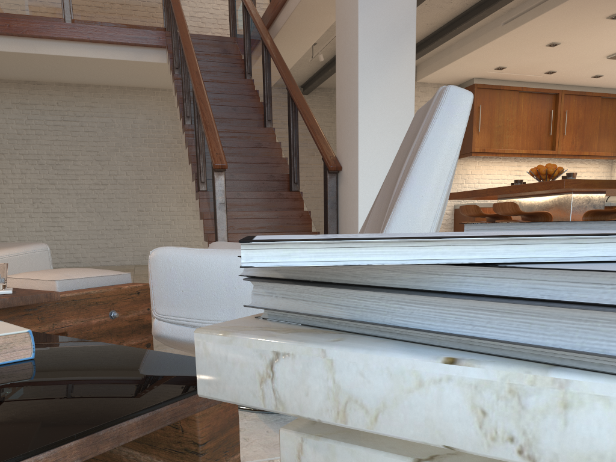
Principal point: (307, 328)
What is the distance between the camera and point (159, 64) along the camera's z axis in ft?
24.1

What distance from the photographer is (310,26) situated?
6.08 metres

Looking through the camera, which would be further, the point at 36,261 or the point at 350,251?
the point at 36,261

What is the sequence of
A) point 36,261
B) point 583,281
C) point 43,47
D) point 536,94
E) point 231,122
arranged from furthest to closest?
point 536,94 → point 43,47 → point 231,122 → point 36,261 → point 583,281

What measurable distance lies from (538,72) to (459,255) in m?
9.16

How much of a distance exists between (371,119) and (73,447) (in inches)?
143

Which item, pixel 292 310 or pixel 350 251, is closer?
pixel 350 251

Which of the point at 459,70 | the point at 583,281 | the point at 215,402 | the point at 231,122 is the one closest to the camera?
the point at 583,281

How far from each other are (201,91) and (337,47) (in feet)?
4.18

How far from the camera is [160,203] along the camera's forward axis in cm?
893

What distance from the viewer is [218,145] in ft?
13.1

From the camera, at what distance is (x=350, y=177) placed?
395 centimetres

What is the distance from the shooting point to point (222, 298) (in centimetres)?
137

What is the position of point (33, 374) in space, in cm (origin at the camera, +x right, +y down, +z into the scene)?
(-46, 8, 88)

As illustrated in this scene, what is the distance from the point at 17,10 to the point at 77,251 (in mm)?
3423

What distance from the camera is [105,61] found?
717 cm

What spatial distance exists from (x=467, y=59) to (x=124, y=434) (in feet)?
26.2

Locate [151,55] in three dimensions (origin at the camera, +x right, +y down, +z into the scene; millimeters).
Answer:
(-2162, -3777, 7237)

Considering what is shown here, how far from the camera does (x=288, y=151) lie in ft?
17.3

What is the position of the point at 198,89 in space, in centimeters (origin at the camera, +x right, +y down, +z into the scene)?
(-95, -208, 457)

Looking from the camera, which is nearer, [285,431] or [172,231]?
[285,431]

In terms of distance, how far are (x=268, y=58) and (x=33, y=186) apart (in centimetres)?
475

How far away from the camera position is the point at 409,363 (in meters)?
0.32
